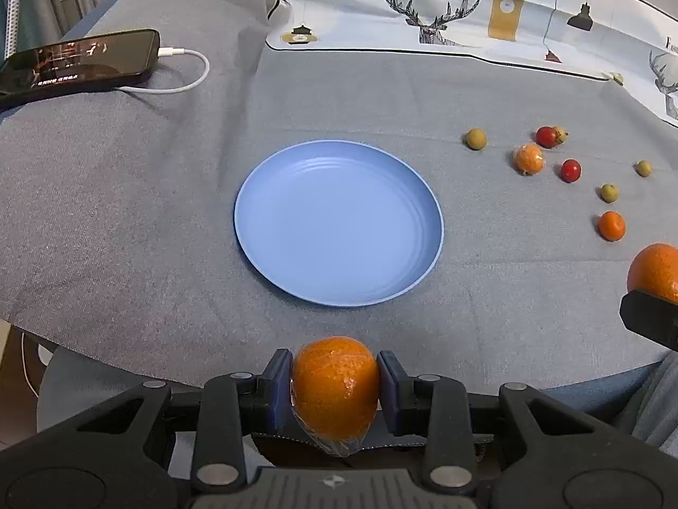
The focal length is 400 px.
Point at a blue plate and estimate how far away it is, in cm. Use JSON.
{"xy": [334, 220], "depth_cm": 39.1}
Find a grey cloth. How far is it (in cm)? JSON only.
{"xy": [133, 273], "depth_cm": 23.5}
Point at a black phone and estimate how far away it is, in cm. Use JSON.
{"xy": [94, 63], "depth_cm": 24.9}
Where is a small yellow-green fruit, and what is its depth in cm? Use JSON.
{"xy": [477, 141], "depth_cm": 47.7}
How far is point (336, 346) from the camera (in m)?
0.14
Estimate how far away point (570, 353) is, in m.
0.34
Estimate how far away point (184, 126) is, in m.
0.32
